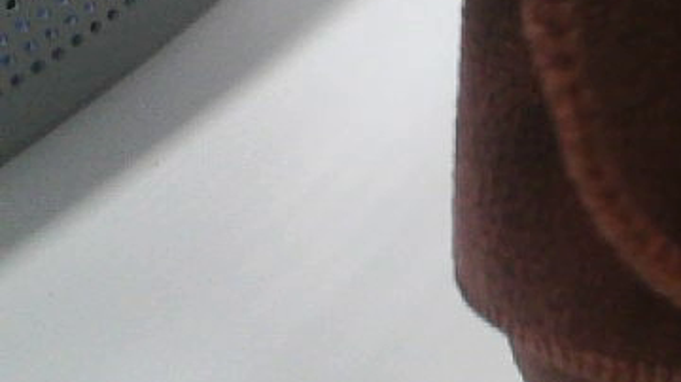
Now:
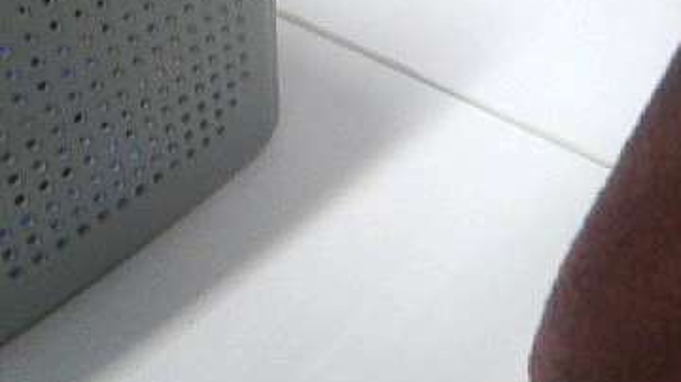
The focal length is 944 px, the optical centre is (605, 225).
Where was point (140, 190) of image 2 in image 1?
[95, 26]
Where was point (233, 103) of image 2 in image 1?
out of view
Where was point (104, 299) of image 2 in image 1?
[72, 137]
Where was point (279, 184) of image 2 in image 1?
[242, 22]
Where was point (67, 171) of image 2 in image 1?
[11, 2]
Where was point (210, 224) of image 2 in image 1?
[174, 62]
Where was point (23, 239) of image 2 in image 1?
out of view
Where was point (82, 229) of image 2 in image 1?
[37, 65]
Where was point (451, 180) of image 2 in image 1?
[418, 16]
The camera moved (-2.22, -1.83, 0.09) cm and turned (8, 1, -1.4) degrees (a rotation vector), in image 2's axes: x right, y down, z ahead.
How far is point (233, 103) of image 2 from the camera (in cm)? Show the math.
Match in image 1: out of view, so can't triangulate
Estimated depth ≈ 44.9 cm
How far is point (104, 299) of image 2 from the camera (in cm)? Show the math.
Match in image 1: (72, 137)
Lens distortion: small
With the camera's turn undone = (72, 137) rotated by (-8, -1, 1.4) degrees = (53, 256)
Parallax in x = 53 - 104 = -51 px
Pixels from centre = 53 - 605 = -552 px
Depth = (focal length × move right - pixels from centre × move ahead) / parallax = (944 × (-2.22) - (-552) × 0.09) / (-51) = (-2095.68 - (-49.68)) / (-51) = -2046 / (-51) = 40.1 cm
